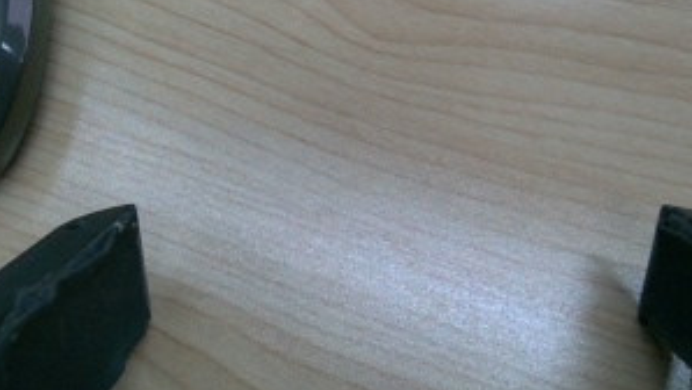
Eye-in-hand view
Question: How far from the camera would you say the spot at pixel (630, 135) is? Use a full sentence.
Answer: Looking through the camera, the spot at pixel (630, 135) is about 4.5 inches away.

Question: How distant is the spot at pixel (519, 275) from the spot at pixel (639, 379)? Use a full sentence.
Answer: Measured point to point, the spot at pixel (639, 379) and the spot at pixel (519, 275) are 1.1 inches apart.

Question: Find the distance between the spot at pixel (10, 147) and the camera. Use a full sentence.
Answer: From the viewpoint of this photo, the spot at pixel (10, 147) is 4.2 inches away.

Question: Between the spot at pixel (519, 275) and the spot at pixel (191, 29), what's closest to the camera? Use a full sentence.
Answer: Between the spot at pixel (519, 275) and the spot at pixel (191, 29), the one that comes first in depth is the spot at pixel (519, 275).

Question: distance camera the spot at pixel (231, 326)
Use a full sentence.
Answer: Relative to the camera, the spot at pixel (231, 326) sits at a depth of 3.8 inches.

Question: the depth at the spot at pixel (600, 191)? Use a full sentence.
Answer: The distance from the camera to the spot at pixel (600, 191) is 4.3 inches.

